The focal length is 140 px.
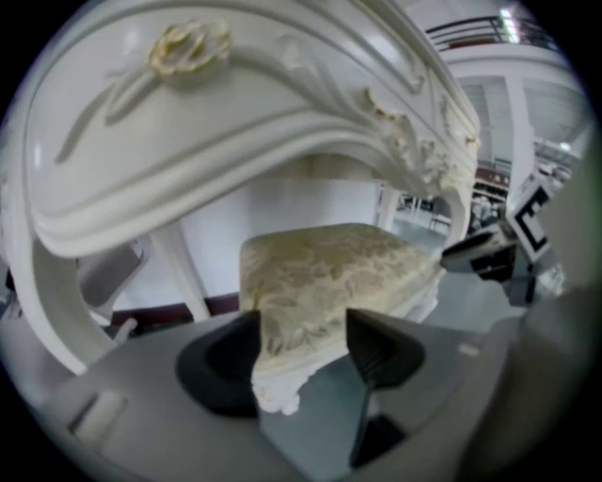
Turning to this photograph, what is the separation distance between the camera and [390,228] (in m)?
0.694

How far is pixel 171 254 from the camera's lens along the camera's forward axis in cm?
31.9

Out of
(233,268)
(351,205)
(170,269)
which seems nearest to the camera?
(170,269)

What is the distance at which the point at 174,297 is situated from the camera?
44.1 centimetres

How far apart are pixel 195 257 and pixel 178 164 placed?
0.534 metres

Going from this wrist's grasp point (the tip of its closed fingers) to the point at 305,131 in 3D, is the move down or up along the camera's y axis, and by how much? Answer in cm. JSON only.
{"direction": "up", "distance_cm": 10.3}

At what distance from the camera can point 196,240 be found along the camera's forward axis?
0.421m

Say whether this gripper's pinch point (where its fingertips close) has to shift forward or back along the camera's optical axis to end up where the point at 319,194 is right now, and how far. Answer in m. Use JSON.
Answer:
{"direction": "forward", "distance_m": 0.437}

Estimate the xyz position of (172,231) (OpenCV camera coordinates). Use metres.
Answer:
(-0.368, -0.033, 0.324)

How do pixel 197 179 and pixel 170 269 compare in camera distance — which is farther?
pixel 170 269

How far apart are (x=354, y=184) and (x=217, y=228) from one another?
58.3 cm

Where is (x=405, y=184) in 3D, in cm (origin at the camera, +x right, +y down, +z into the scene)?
(11.3, -6.3, 12.8)

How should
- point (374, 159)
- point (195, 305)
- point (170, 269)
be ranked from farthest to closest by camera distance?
point (195, 305) > point (170, 269) > point (374, 159)

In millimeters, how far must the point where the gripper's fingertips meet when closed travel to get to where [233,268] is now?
495

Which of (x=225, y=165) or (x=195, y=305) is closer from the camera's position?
(x=225, y=165)

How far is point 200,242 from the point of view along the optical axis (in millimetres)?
431

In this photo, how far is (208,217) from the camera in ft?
1.359

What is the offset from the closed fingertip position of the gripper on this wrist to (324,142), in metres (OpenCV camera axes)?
(0.003, -0.103, -0.049)

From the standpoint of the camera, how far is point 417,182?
0.121 metres

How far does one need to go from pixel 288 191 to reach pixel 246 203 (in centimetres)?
15.2

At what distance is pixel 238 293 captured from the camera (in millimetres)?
561

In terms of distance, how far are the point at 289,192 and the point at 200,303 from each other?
509 mm

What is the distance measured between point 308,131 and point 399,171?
10.5 cm

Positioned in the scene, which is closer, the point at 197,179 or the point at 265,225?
the point at 197,179

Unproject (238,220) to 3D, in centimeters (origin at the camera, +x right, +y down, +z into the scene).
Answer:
(-21.6, -7.6, 46.1)

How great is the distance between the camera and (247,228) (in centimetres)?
48.6
